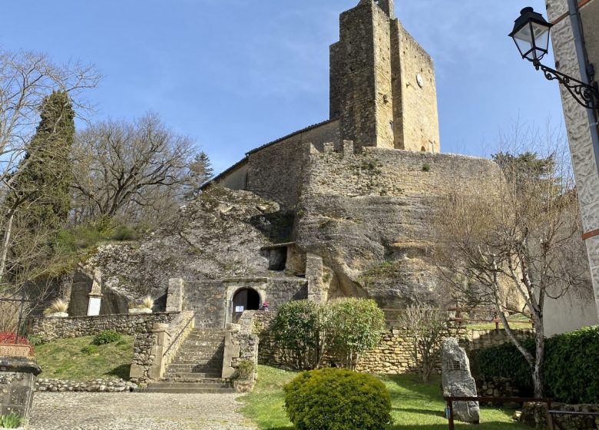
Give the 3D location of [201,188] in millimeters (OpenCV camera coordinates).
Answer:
(-7269, -1967, 36969)

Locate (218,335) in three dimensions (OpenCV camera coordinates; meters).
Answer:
(-2.81, 4.20, 17.28)

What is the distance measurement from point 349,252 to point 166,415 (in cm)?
1348

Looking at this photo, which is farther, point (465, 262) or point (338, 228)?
point (338, 228)

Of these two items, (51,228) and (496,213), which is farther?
(51,228)

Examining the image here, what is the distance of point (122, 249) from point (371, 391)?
20.0 m

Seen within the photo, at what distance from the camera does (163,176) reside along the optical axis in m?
35.8

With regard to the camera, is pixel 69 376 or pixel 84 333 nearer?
pixel 69 376

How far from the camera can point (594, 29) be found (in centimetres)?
540

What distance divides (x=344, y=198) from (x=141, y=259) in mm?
10233

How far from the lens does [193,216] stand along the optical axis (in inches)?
1038

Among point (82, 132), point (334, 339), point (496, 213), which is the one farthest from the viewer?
point (82, 132)

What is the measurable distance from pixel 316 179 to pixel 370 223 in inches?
151

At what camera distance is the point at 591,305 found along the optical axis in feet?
45.9

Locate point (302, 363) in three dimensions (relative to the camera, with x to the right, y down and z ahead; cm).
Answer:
(11, 490, 1644)

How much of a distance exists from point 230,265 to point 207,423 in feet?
47.0

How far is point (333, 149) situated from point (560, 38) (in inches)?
841

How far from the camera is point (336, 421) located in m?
6.99

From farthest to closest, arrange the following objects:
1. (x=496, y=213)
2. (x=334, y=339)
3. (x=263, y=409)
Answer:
(x=334, y=339) > (x=496, y=213) > (x=263, y=409)

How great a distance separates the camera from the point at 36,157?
45.5 ft

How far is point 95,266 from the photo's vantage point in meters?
23.9

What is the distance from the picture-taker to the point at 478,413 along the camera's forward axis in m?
10.1

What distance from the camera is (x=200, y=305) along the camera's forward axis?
20781mm
